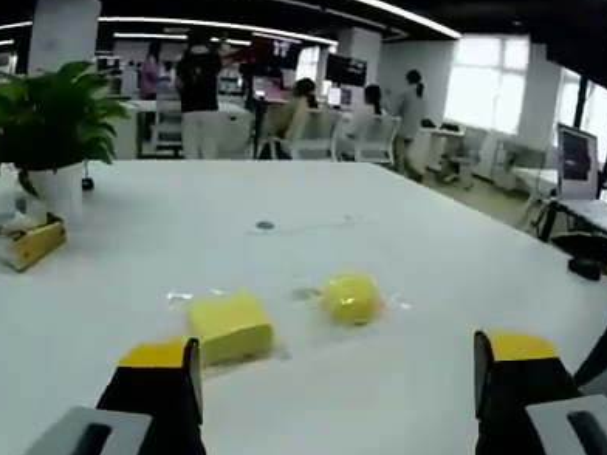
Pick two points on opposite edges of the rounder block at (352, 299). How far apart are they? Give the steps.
Actual span ≈ 8.5 cm
Edges: (319, 299), (380, 299)
Apparent span = 380 - 319 = 61 px
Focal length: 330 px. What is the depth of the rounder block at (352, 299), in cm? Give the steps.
Distance = focal length * actual span / apparent span = 330 * 8.5 / 61 = 46.0 cm
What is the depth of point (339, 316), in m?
0.429
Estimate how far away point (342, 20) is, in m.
6.059
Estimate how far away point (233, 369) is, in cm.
31.0
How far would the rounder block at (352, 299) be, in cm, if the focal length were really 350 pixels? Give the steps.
Distance = focal length * actual span / apparent span = 350 * 8.5 / 61 = 48.8 cm
